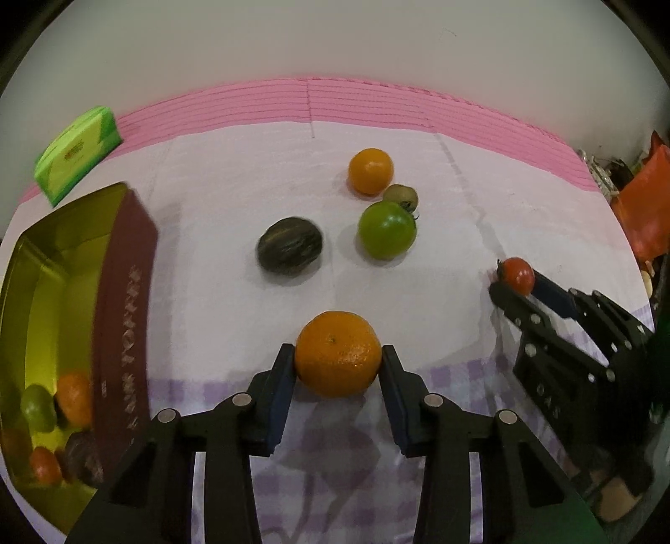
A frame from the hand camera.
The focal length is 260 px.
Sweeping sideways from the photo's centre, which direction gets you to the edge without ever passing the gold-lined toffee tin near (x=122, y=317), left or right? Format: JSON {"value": "right"}
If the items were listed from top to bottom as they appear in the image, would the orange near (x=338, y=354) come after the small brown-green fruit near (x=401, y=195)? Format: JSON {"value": "yes"}
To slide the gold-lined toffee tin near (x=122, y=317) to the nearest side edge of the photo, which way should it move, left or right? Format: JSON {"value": "left"}
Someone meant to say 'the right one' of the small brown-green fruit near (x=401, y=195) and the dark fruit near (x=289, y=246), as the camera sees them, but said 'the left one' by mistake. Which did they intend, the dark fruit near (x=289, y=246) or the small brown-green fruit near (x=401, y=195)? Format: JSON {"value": "the small brown-green fruit"}
